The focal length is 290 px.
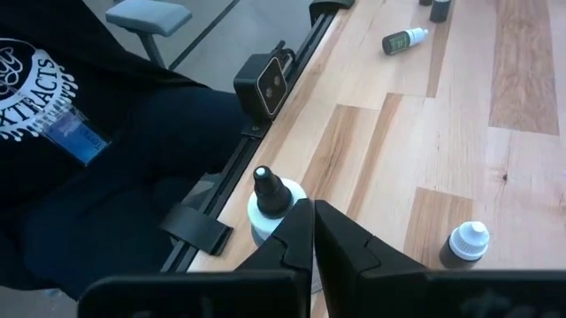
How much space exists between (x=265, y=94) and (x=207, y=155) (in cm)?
40.6

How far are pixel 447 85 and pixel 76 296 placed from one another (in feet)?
2.215

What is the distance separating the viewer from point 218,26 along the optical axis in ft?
7.275

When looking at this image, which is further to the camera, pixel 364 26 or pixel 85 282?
pixel 85 282

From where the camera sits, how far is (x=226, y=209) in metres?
0.241

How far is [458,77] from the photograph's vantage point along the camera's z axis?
0.906ft

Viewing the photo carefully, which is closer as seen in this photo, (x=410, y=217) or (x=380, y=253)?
(x=380, y=253)

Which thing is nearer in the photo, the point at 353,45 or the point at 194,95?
the point at 353,45

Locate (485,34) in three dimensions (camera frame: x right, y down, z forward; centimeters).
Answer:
(21.7, -13.6, 30.5)

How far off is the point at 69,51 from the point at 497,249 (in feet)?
2.309

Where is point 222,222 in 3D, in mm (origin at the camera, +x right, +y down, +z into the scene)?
(-50, 50, 235)

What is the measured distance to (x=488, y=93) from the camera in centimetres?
25.7

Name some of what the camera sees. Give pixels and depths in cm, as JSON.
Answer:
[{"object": "dark printed shirt", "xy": [53, 88], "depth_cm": 52.3}, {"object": "small white-capped bottle", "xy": [465, 243], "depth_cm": 15.3}]

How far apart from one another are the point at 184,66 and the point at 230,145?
158.7 centimetres

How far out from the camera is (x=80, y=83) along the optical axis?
56.0 cm

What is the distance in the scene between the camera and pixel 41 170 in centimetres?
53.0

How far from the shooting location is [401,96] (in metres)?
0.276

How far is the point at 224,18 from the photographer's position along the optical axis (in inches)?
89.85
